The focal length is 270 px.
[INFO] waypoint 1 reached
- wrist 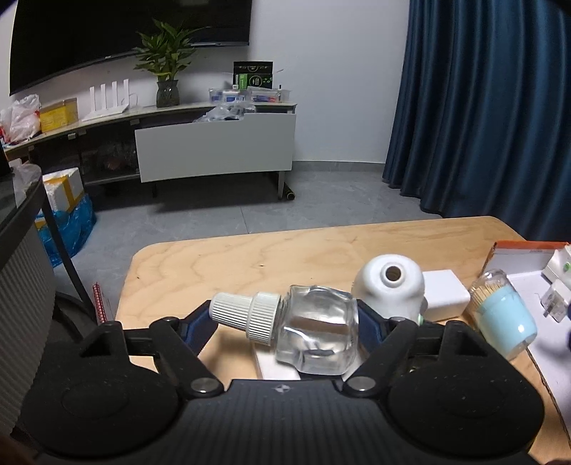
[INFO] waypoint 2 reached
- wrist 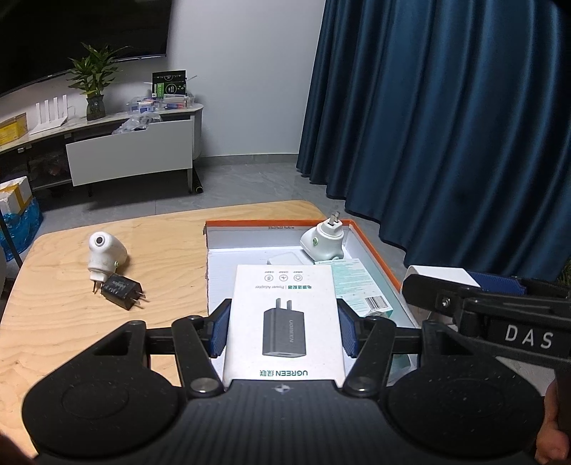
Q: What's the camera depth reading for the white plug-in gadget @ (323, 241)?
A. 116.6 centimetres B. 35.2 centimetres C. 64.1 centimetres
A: B
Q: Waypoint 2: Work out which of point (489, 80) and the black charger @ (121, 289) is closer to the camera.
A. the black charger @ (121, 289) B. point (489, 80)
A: A
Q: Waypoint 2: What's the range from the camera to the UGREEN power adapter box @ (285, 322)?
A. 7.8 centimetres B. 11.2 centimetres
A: B
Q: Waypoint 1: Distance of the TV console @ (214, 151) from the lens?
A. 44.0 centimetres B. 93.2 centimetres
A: B
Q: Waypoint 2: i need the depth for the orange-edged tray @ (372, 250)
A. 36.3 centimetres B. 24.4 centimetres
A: A
